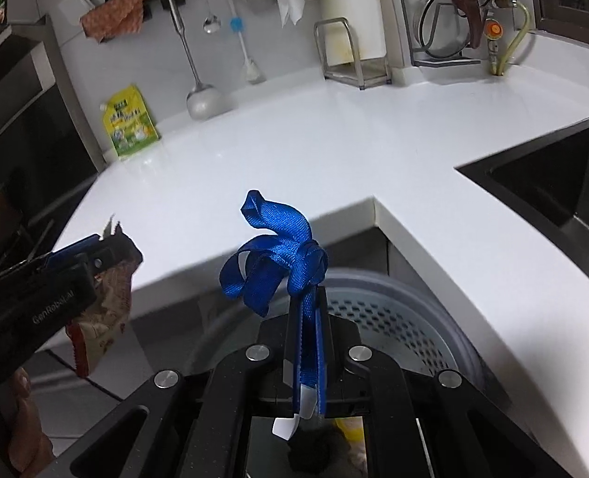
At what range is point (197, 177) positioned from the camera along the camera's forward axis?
15.44 inches

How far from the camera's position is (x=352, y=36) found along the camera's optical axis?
466 mm

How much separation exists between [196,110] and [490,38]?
2.437 ft

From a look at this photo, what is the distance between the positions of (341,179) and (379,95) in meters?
0.317

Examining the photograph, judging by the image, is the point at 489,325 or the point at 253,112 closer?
the point at 489,325

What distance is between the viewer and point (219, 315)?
0.299 m

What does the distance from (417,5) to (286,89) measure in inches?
16.29

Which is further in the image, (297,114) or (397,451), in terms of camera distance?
(297,114)

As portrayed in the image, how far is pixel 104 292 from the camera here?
0.510 ft

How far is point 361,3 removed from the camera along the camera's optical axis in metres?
0.401

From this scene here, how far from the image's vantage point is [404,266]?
291mm

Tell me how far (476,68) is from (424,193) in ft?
1.803

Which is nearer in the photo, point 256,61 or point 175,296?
point 175,296

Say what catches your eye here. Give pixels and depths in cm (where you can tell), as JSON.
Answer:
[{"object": "knotted blue ribbon", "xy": [276, 262], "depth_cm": 11.8}, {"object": "black sink", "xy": [585, 183]}]

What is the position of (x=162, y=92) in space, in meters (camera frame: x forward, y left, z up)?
(0.626, 0.351, 0.382)

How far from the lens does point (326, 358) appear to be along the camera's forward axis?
80 mm

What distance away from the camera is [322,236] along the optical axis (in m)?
0.268

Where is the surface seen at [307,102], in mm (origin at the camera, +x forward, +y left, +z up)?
(547, -26, 281)
